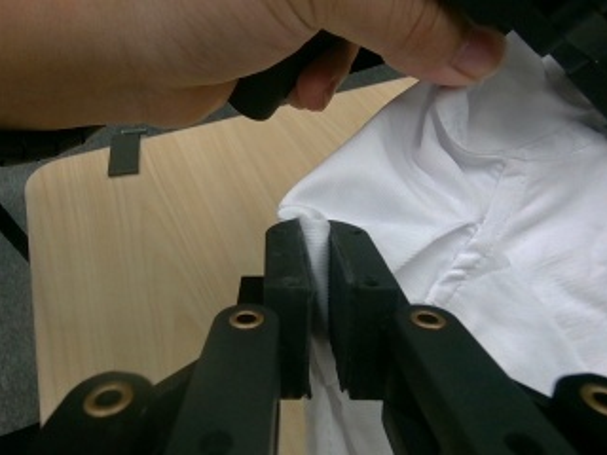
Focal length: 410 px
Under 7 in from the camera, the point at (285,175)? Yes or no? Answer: No.
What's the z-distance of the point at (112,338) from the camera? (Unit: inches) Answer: About 7.7 in.
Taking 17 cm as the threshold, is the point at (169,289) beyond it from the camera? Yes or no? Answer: Yes.
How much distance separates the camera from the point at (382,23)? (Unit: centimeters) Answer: About 10.6 cm.
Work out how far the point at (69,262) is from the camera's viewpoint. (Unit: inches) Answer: About 8.7 in.
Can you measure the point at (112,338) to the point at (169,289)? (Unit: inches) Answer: About 1.5 in.
